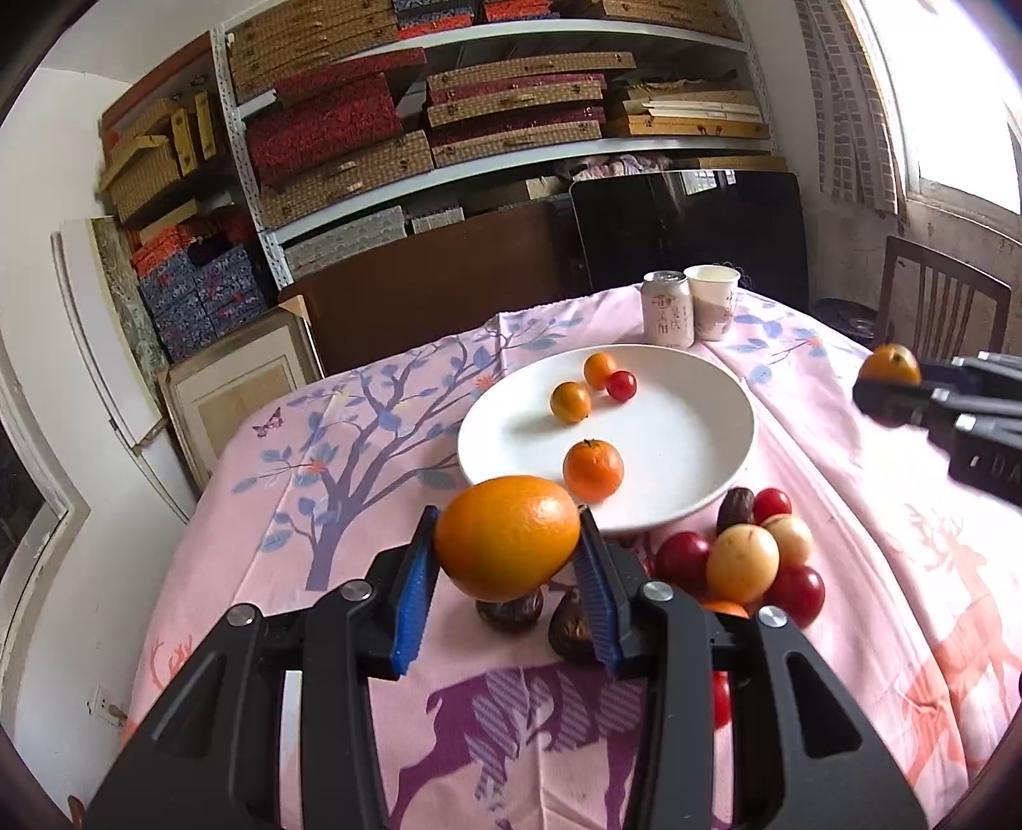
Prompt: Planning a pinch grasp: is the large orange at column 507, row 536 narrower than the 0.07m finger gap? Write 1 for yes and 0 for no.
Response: 1

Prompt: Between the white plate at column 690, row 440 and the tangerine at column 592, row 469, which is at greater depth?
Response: the white plate

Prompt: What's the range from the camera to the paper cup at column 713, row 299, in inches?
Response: 16.1in

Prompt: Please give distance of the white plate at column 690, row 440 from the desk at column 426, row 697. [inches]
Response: 11.1in

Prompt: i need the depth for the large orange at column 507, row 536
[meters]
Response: 0.093m

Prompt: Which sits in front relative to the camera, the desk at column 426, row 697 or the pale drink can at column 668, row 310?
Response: the desk

